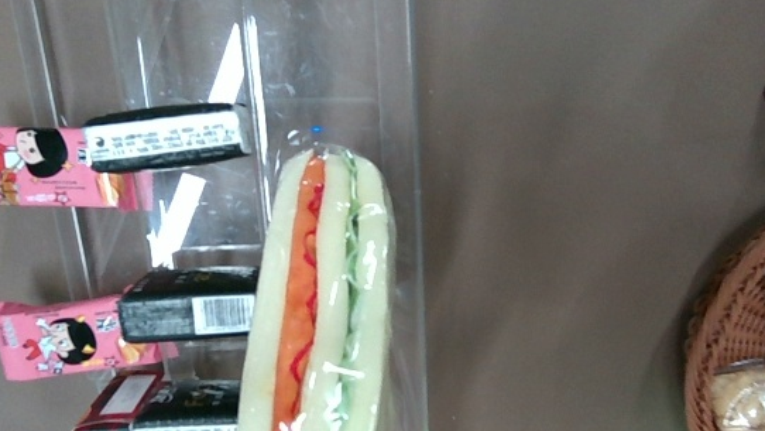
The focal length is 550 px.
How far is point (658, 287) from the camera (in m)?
0.44
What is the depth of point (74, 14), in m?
0.37
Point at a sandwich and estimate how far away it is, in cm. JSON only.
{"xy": [315, 410], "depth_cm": 19.2}
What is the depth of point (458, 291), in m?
0.43
